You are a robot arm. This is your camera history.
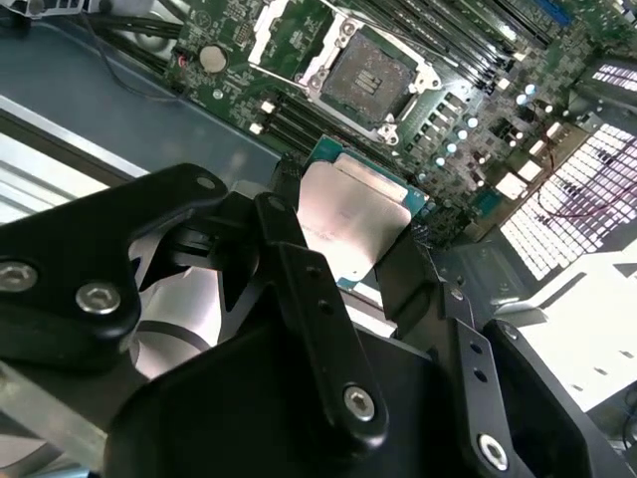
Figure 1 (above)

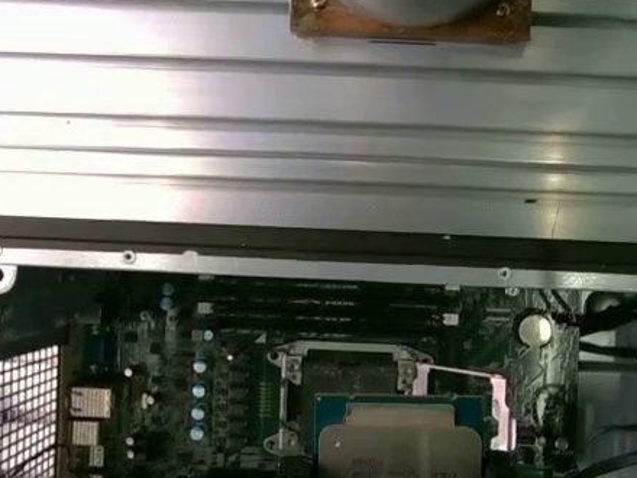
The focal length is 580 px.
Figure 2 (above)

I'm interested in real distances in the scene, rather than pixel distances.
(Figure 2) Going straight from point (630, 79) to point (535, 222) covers 11.6 cm.
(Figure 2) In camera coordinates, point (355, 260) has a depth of 21.0 cm.
